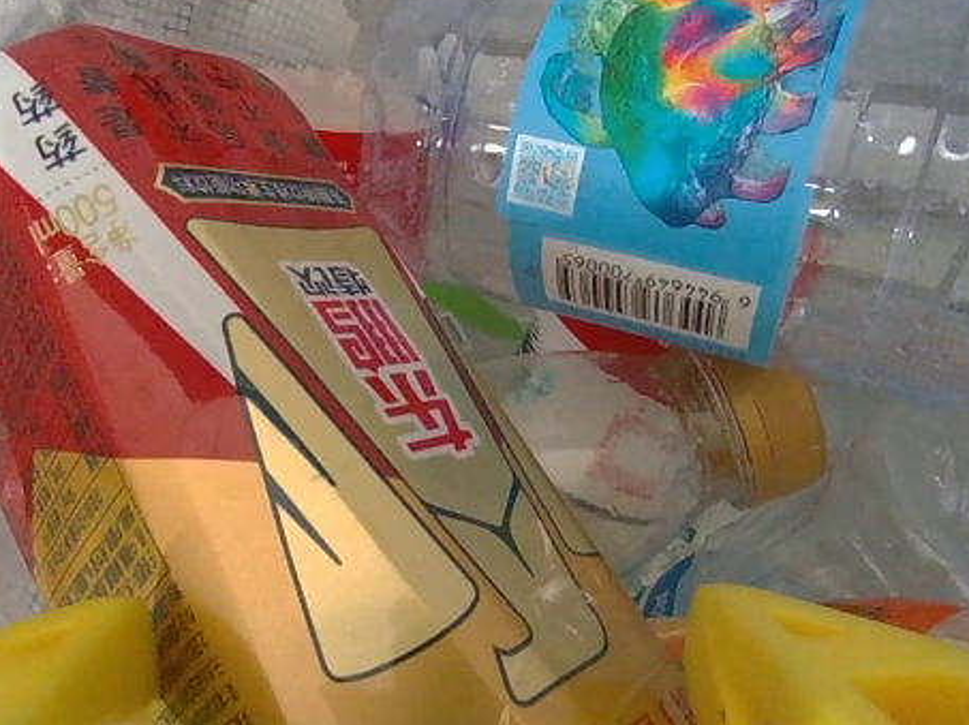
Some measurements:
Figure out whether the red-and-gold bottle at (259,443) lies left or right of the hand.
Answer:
left
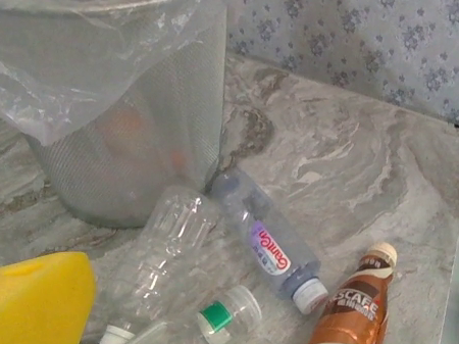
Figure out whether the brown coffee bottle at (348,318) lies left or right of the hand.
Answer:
right
